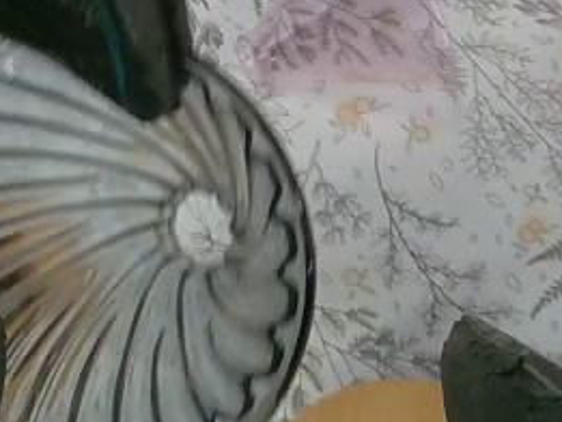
**Find the depth of the surface at [535, 412]. Use inches. A rough figure will do. Spell it out.**
Four inches

**The surface at [87, 3] and the surface at [93, 414]: which of them is farther from the lens?**
The surface at [93, 414]

**The surface at [349, 285] — depth (inches)? A rough figure will do. Spell it out.**
Eighteen inches

**I need to know which is nearer the camera, the surface at [248, 39] or the surface at [1, 20].**
The surface at [1, 20]

